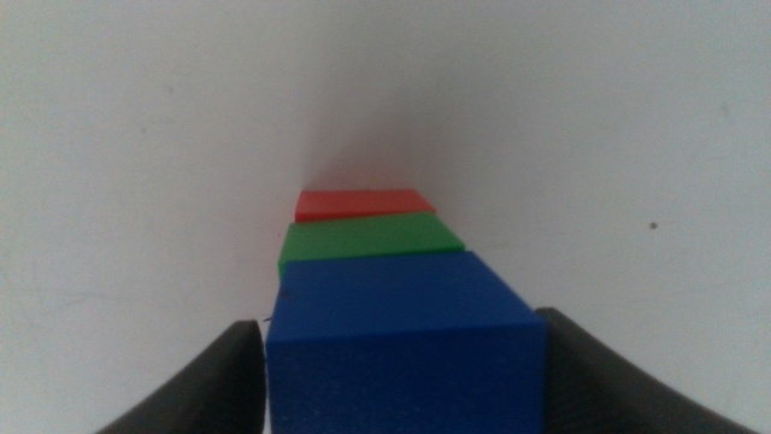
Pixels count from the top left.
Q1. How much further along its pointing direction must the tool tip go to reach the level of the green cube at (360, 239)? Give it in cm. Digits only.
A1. 6.7

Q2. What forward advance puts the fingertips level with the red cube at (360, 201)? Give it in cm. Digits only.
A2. 10.9

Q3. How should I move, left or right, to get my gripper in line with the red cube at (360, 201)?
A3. left

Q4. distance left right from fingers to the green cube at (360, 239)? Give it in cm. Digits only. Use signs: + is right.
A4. -1.3

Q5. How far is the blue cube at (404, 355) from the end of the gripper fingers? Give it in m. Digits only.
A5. 0.007

